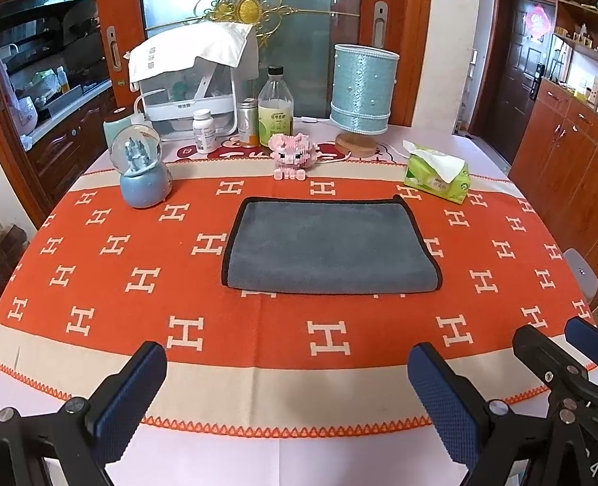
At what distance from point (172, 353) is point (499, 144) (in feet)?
11.404

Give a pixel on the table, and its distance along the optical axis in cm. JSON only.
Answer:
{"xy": [286, 461], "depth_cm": 22.5}

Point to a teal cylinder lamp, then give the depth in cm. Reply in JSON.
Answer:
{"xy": [363, 91], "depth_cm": 51.4}

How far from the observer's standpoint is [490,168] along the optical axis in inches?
26.33

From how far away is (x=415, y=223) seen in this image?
43.8cm

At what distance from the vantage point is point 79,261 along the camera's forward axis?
39.0cm

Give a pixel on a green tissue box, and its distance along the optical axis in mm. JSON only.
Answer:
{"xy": [438, 177], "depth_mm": 503}

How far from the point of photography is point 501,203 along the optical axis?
0.550 metres

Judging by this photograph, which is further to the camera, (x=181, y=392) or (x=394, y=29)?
(x=394, y=29)

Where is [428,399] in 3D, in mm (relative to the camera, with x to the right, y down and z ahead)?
(50, 57, 89)

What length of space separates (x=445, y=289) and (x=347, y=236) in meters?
0.168

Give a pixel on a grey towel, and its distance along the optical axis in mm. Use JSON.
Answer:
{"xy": [330, 245], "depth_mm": 416}

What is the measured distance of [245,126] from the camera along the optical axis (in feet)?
2.022

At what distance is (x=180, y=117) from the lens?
2.045ft

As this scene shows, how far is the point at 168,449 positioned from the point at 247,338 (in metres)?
0.162

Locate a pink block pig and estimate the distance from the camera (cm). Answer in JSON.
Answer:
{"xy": [293, 154], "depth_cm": 52.1}

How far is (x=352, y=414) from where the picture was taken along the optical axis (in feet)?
0.860

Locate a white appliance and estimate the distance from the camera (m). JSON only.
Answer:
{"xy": [192, 77], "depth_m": 0.583}

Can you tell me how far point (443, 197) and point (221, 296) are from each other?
1.510ft

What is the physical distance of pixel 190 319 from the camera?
0.334 m

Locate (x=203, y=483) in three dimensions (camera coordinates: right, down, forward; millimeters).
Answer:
(-92, 236, 199)

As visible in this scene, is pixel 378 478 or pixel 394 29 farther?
pixel 394 29

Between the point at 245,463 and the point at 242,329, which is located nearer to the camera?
the point at 245,463
